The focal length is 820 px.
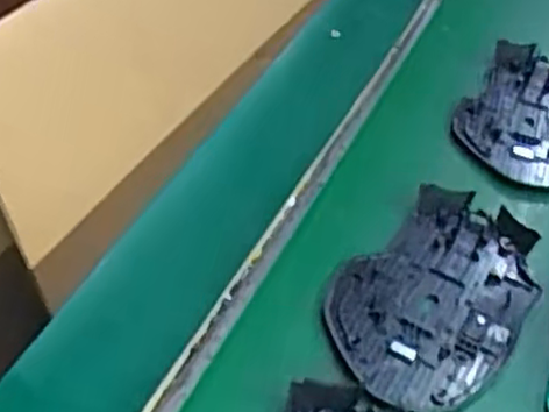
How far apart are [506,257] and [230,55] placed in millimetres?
175

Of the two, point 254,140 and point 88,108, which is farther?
point 88,108

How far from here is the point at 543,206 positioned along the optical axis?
403 mm

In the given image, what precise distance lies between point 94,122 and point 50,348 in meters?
0.187

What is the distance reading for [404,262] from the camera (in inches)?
14.24

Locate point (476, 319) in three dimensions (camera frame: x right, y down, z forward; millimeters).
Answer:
(85, 47, 344)

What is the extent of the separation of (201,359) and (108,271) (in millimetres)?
53

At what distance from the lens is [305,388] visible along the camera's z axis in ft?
0.998

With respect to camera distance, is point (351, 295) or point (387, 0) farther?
point (387, 0)

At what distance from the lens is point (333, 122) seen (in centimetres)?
41.6

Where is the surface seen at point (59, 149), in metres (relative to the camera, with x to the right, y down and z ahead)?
(-0.124, -0.033, 0.473)

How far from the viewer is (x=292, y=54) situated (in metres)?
0.458

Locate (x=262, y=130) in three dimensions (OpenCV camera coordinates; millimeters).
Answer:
(-6, -37, 405)

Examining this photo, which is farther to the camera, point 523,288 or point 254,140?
point 254,140

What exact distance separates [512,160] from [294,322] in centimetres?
15.7

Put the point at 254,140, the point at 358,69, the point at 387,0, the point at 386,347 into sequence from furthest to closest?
1. the point at 387,0
2. the point at 358,69
3. the point at 254,140
4. the point at 386,347

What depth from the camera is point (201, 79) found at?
43.2 centimetres

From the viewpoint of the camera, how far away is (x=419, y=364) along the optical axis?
0.324 m

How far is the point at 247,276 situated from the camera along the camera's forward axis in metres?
0.351

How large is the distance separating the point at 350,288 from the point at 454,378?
5.6cm

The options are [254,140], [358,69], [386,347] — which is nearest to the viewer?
[386,347]

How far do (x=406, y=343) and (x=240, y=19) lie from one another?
19.3cm

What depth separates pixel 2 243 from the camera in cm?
39.3
